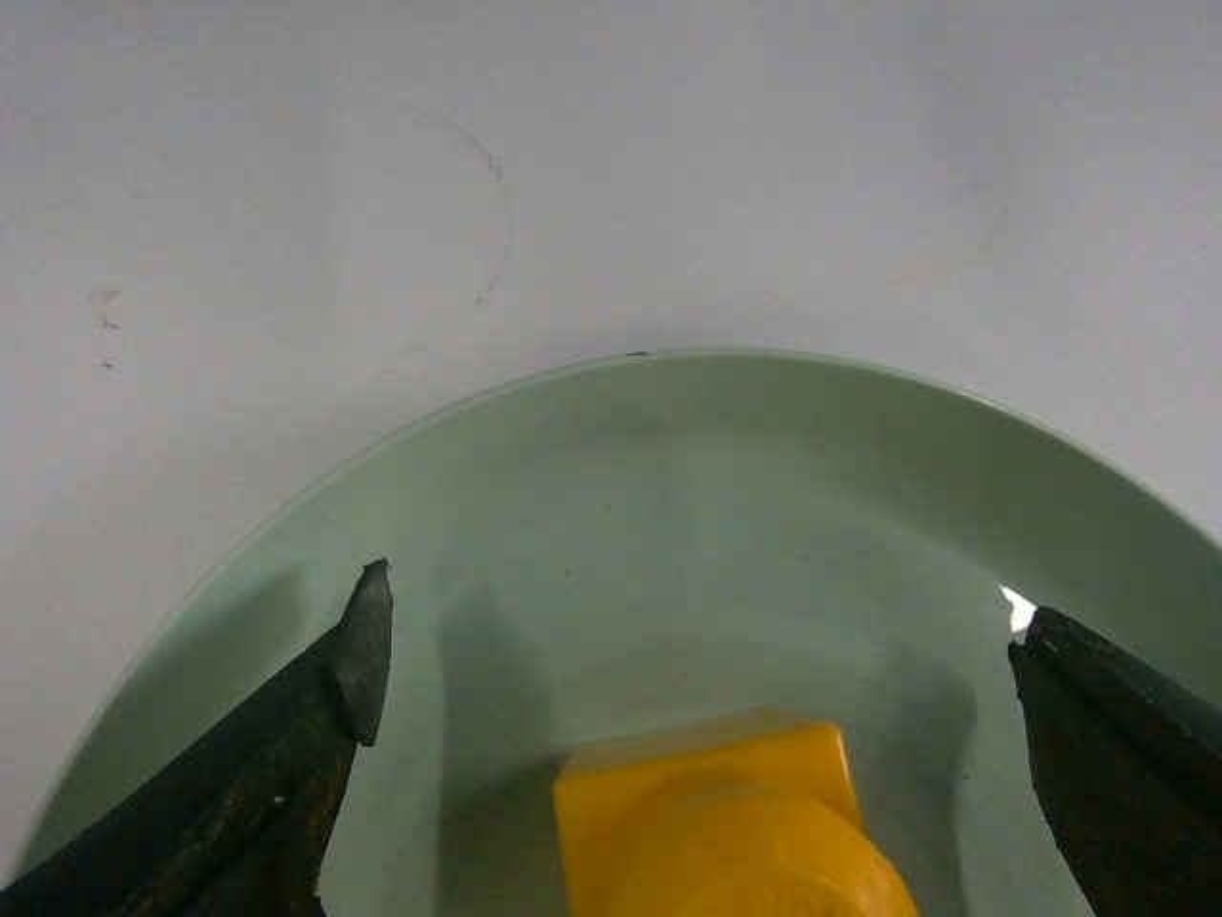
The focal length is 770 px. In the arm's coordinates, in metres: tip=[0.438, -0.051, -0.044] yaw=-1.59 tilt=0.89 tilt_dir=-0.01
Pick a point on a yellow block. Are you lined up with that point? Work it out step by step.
Yellow block: at (716, 824)
Spot straight below the gripper: (686, 663)
Error right in the picture ≈ 0.001 m
Error up in the picture ≈ -0.019 m
Picture right, in the arm's axes = (cos(yaw), sin(yaw)) = (cos(-1.59), sin(-1.59)) = (-0.019, -1.000)
Picture up, in the arm's axes = (-sin(yaw), cos(yaw)) = (1.000, -0.019)
Move = error right * picture right + error up * picture up = 0.001 * (-0.019, -1.000) + (-0.019) * (1.000, -0.019) = (-0.019, -0.001) m
New position = tip + move = (0.438, -0.051) + (-0.019, -0.001) = (0.419, -0.052) m
Length of the move = sqrt((-0.019)^2 + (-0.001)^2) = 0.019 m
Lined up (within 0.02 m)? 0.019 < 0.02, so yes
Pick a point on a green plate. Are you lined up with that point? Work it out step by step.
Green plate: at (669, 480)
Spot straight below the gripper: (686, 663)
Error right in the picture ≈ -0.002 m
Error up in the picture ≈ 0.027 m
Picture right, in the arm's axes = (cos(yaw), sin(yaw)) = (cos(-1.59), sin(-1.59)) = (-0.019, -1.000)
Picture up, in the arm's axes = (-sin(yaw), cos(yaw)) = (1.000, -0.019)
Move = error right * picture right + error up * picture up = -0.002 * (-0.019, -1.000) + 0.027 * (1.000, -0.019) = (0.027, 0.001) m
New position = tip + move = (0.438, -0.051) + (0.027, 0.001) = (0.465, -0.050) m
Length of the move = sqrt(0.027^2 + 0.001^2) = 0.027 m
Lined up (within 0.02 m)? 0.027 >= 0.02, so no
